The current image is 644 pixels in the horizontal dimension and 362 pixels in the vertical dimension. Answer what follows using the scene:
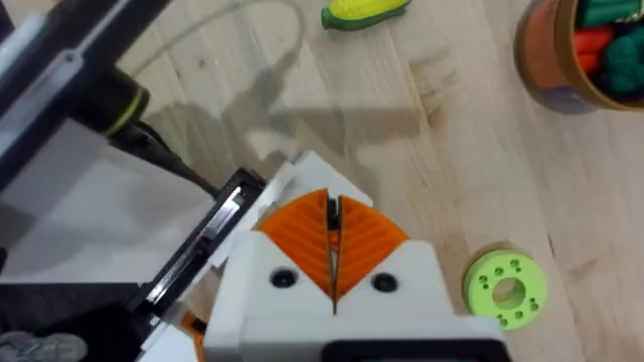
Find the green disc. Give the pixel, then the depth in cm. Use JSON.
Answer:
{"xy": [506, 288], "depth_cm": 42.1}

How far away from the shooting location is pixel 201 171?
1.285ft

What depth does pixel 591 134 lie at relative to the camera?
40.2 centimetres

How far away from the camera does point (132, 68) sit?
375 millimetres

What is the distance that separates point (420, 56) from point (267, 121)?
0.173 metres

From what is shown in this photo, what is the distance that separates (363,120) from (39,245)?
1.019 ft

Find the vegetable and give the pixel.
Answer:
(363,12)

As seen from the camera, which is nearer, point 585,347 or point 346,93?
point 346,93

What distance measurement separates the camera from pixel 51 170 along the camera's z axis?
0.109 meters

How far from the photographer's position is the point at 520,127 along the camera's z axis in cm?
39.8

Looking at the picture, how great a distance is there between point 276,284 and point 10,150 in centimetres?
8.5

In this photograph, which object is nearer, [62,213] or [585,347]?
[62,213]

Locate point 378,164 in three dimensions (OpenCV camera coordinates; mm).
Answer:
(57, -12, 398)

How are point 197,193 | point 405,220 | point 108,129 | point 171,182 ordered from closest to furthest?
point 108,129 < point 171,182 < point 197,193 < point 405,220

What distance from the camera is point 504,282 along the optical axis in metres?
0.420

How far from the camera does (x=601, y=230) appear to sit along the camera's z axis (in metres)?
0.419

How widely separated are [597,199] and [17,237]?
0.501 m

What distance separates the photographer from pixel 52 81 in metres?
0.092

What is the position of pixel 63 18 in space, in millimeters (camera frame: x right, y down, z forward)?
(-65, -39, 91)
